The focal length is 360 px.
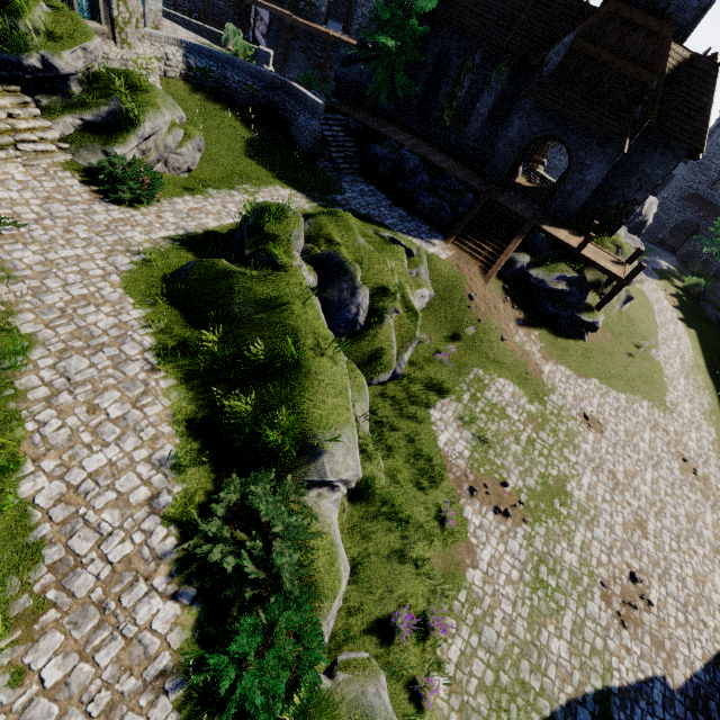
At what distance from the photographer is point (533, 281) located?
19625 mm

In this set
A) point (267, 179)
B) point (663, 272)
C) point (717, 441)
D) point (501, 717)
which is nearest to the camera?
point (501, 717)

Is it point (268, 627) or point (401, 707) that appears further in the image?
point (401, 707)

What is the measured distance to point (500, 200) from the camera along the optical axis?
21.3 meters

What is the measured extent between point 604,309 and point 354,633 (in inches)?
978

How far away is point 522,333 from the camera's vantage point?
762 inches

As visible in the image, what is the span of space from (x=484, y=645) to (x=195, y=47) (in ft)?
96.2

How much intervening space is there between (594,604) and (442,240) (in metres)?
16.9

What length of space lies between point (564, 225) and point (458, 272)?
29.5 ft

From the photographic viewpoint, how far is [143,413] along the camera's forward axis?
725 centimetres

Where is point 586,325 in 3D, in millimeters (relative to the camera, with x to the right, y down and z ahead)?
(13351, -2021, 21203)

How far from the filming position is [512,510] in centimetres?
1223

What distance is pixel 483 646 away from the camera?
9.20 metres

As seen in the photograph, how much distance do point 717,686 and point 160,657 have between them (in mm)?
15436

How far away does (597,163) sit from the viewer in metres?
19.8

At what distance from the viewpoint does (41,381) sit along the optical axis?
693 cm

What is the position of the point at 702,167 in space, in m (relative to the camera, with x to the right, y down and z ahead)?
(40.05, -22.56, 42.09)

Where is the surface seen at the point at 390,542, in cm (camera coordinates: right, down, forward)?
(83, 490, 965)

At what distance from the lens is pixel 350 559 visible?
353 inches

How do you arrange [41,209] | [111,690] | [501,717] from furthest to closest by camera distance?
[41,209]
[501,717]
[111,690]

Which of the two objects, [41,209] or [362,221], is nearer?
[41,209]

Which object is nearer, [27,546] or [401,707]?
[27,546]

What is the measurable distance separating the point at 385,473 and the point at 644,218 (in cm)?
3147
